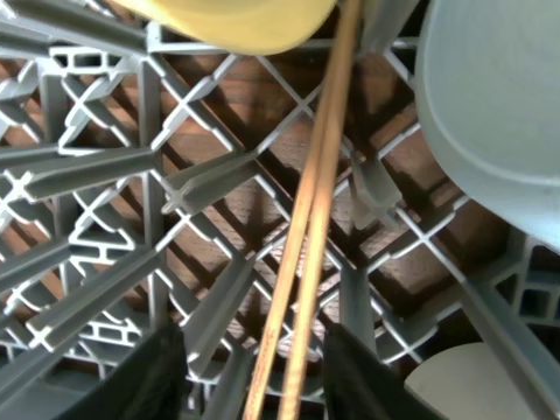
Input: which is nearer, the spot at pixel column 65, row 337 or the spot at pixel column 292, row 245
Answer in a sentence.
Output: That would be the spot at pixel column 65, row 337.
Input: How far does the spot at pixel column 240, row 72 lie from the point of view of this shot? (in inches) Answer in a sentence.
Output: It's roughly 6.7 in from the lens.
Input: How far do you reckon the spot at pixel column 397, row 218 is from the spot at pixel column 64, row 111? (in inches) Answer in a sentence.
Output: It comes to 6.8 in.
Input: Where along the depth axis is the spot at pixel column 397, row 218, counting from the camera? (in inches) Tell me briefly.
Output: Estimated at 6.8 in.
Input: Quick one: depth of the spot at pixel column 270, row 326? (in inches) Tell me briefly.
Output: Approximately 6.6 in.
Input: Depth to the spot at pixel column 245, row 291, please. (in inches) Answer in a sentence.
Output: It's roughly 6.8 in from the lens.
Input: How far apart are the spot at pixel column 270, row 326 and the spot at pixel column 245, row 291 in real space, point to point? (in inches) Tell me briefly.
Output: Just about 0.8 in.
